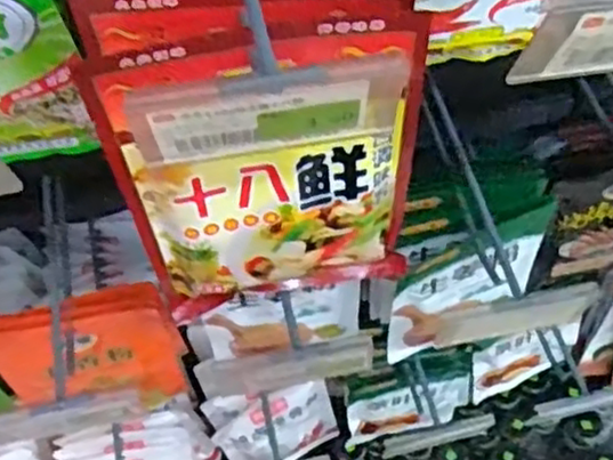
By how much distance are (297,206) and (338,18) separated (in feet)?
0.357

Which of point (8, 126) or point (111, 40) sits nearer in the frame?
point (111, 40)

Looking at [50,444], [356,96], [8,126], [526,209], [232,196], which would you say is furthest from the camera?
[50,444]

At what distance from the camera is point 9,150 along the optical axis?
1.576 ft

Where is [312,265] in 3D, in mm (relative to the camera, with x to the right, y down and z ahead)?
(3, 20, 449)

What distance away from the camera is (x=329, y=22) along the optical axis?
33.5 cm

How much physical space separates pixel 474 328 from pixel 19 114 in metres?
0.306

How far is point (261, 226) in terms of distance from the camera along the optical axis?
419 millimetres

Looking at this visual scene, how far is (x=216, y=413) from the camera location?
2.596 ft

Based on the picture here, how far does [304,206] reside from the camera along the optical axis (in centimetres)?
41.3

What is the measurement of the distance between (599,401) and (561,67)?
50.2cm

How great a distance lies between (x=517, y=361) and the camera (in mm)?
844

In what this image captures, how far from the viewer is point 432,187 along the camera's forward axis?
0.586 meters

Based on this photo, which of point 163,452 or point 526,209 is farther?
point 163,452

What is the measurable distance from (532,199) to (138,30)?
32.6cm

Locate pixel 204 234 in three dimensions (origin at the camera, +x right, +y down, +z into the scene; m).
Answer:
(-0.054, 0.002, 0.414)

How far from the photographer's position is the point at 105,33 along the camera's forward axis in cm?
35.5

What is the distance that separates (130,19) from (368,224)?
16.8 centimetres

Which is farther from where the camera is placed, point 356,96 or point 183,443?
point 183,443

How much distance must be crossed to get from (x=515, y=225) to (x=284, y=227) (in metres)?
0.224

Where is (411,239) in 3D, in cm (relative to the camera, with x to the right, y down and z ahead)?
(7.9, 0.7, 59.6)

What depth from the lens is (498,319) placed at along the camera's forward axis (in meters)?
0.504

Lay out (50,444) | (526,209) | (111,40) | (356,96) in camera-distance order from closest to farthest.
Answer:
(356,96) < (111,40) < (526,209) < (50,444)
